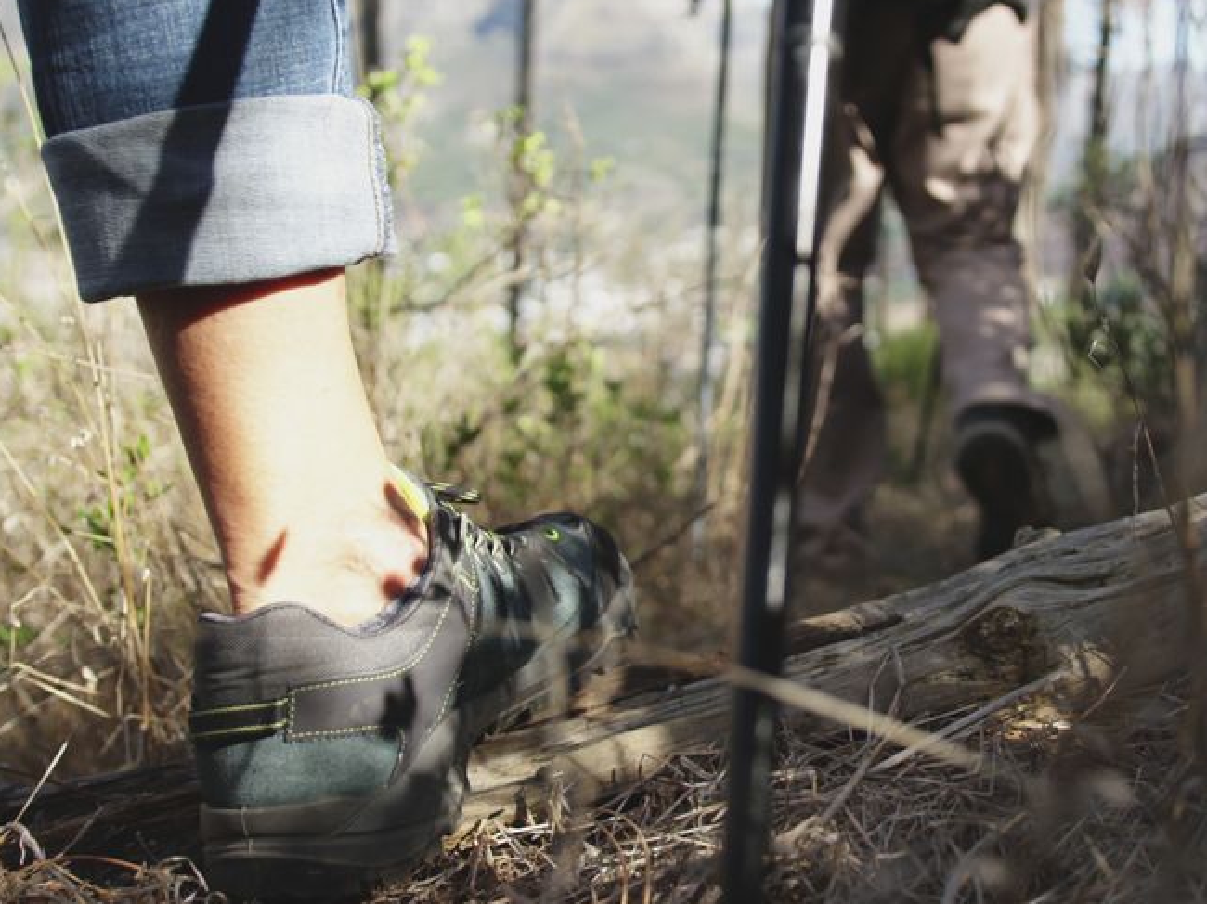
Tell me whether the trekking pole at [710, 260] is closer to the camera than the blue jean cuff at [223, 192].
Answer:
No.
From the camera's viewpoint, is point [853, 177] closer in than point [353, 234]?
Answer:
No.
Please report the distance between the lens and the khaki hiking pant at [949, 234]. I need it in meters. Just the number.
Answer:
1.54
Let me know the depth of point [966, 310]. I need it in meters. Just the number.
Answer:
1.52
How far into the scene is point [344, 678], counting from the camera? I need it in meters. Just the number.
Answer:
0.77
